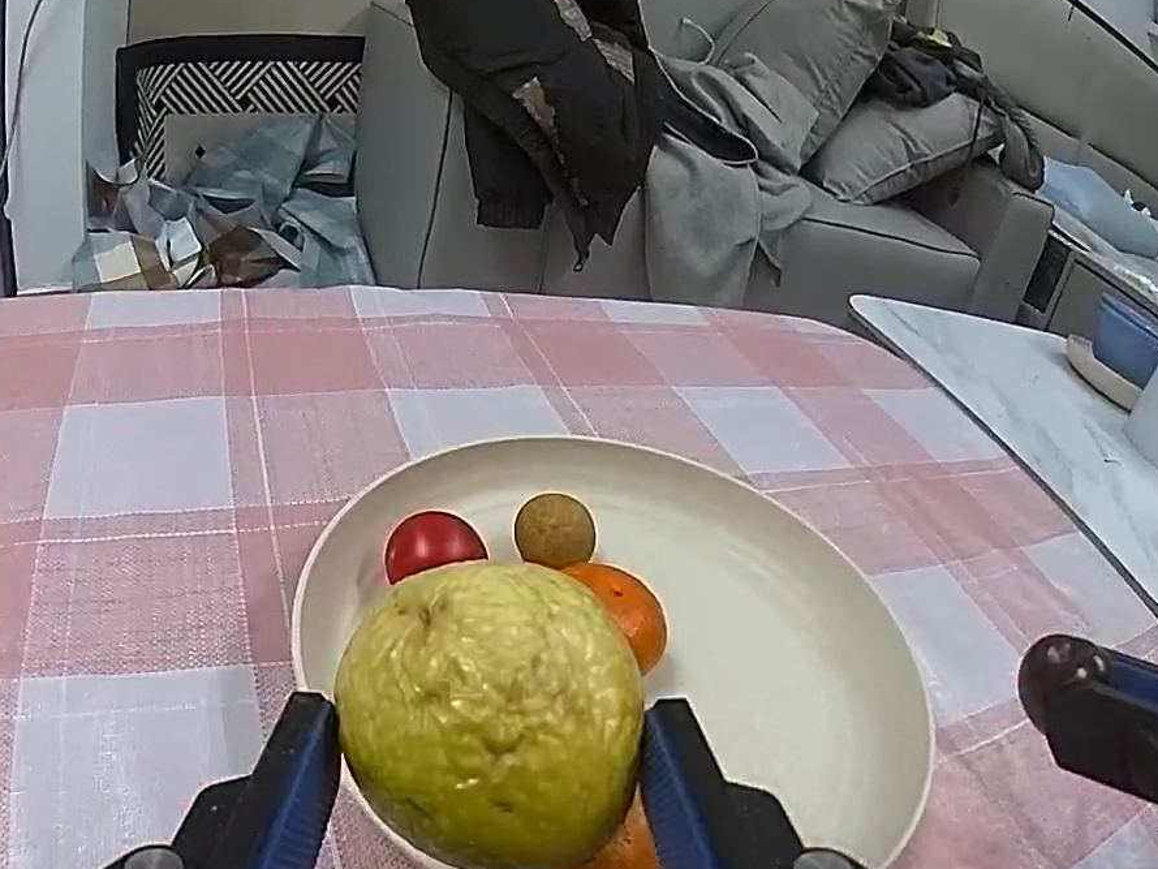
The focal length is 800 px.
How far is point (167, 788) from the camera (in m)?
0.19
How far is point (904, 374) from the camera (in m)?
0.49
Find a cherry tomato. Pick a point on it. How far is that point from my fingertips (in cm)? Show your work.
Where the fingertips would meet: pixel (486, 713), depth: about 13.1 cm
Cherry tomato: pixel (426, 540), depth: about 23.9 cm
Ahead = object depth - fingertip depth = 23.9 - 13.1 = 10.8 cm
Right of the fingertips: about -1.8 cm
Down from the fingertips: about -2.4 cm
Total distance = sqrt(ahead^2 + right^2 + down^2) = sqrt(10.8^2 + (-1.8)^2 + (-2.4)^2) = 11.2 cm
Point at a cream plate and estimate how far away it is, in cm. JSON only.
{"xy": [795, 669], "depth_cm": 25.8}
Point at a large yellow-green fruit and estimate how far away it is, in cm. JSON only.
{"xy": [491, 704], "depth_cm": 10.3}
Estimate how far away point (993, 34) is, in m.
1.64
